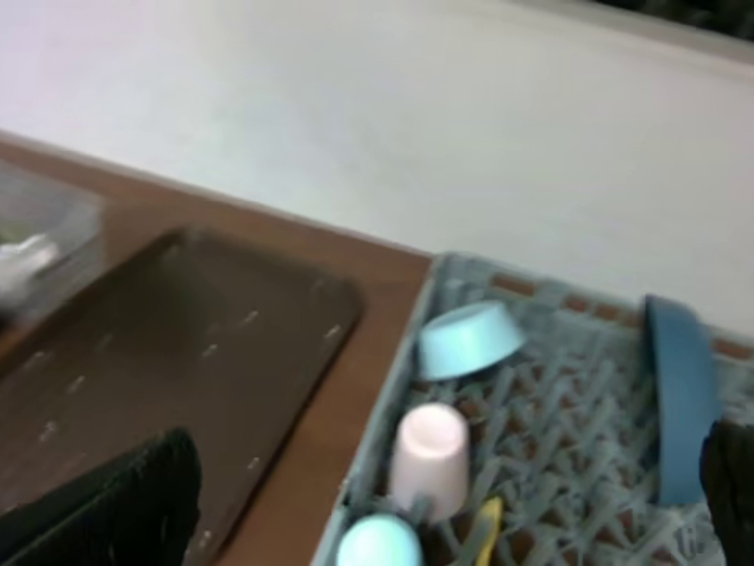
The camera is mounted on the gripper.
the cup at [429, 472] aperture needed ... 6.6 cm.
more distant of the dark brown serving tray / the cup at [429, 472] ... The dark brown serving tray.
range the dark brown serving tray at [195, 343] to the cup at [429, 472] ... 32.6 cm.
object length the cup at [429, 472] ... 10.4 cm.
